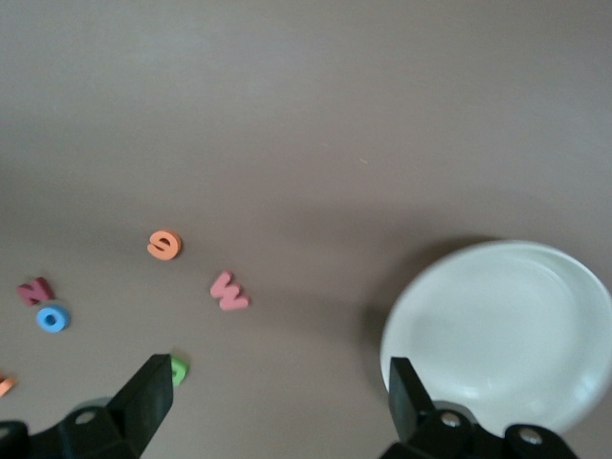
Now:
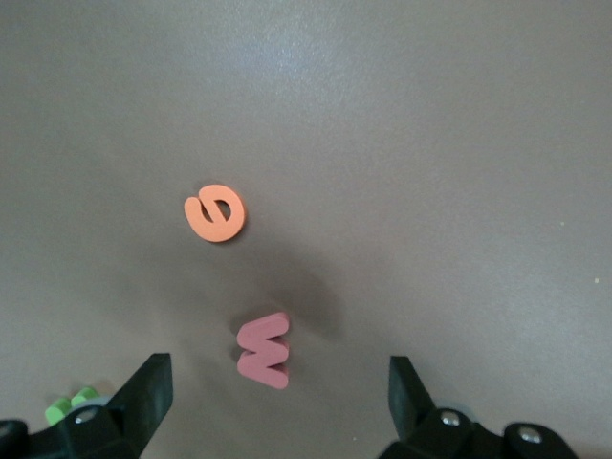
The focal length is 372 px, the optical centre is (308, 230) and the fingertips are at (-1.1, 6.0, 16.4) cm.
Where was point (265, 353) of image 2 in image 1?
[228, 294]
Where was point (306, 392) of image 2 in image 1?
[266, 301]
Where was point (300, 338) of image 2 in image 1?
[242, 277]
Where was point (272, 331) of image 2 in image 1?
[224, 282]
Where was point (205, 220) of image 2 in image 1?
[159, 251]
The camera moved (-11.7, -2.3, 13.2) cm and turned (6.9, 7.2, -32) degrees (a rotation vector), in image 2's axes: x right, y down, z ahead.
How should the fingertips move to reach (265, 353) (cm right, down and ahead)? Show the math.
Match in image 1: (228, 294)
Lens distortion: small
Corrected for the turn = (228, 294) rotated by (-6.9, -7.2, 32) degrees = (141, 273)
Shift in x = 141 - 265 = -124 px
Pixels from centre = 141 - 308 = -167 px
Depth = (focal length · move right - pixels from centre · move ahead) / shift = (372 · (-11.7) - (-167) · 13.2) / (-124) = (-4352.4 - (-2204.4)) / (-124) = -2148 / (-124) = 17.3 cm
Right of the camera = (x - centre x) · depth / focal length = (265 - 308) · 17.3 / 372 = -2.0 cm
Down from the camera = (y - centre y) · depth / focal length = (353 - 230) · 17.3 / 372 = 5.7 cm
Offset = (right, down, depth) - fingertips = (-2.0, 5.7, 17.3) - (-1.1, 6.0, 16.4) = (-0.9, -0.3, 0.9) cm
Is that point where the fingertips would close? maybe
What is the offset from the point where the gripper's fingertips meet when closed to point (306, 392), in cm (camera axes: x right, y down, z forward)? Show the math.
Match in image 1: (266, 301)
Lens distortion: small
Corrected for the turn = (266, 301) rotated by (-6.9, -7.2, 32) degrees = (172, 301)
Shift in x = 172 - 306 = -134 px
Pixels from centre = 172 - 308 = -136 px
Depth = (focal length · move right - pixels from centre · move ahead) / shift = (372 · (-11.7) - (-136) · 13.2) / (-134) = (-4352.4 - (-1795.2)) / (-134) = -2557.2 / (-134) = 19.1 cm
Right of the camera = (x - centre x) · depth / focal length = (306 - 308) · 19.1 / 372 = -0.1 cm
Down from the camera = (y - centre y) · depth / focal length = (392 - 230) · 19.1 / 372 = 8.3 cm
Offset = (right, down, depth) - fingertips = (-0.1, 8.3, 19.1) - (-1.1, 6.0, 16.4) = (1.0, 2.3, 2.7) cm
Is that point where the fingertips would close? no
